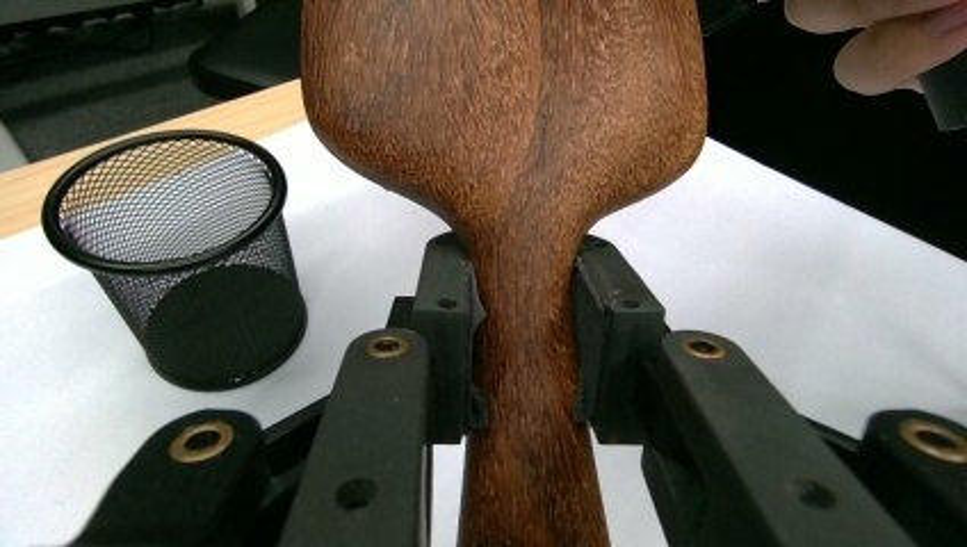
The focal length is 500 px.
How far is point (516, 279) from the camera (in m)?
0.094
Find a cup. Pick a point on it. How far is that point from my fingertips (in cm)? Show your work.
Where the fingertips would meet: at (528, 301), depth ~ 11.2 cm
Cup: at (163, 210), depth ~ 23.3 cm
Forward = object depth - fingertip depth = 23.3 - 11.2 = 12.1 cm
Right of the fingertips ~ -16.2 cm
Down from the fingertips ~ -3.6 cm
Straight-line distance = sqrt(forward**2 + right**2 + down**2) = sqrt(12.1**2 + (-16.2)**2 + (-3.6)**2) = 20.5 cm
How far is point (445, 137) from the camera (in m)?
0.093
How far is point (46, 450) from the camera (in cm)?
22.1
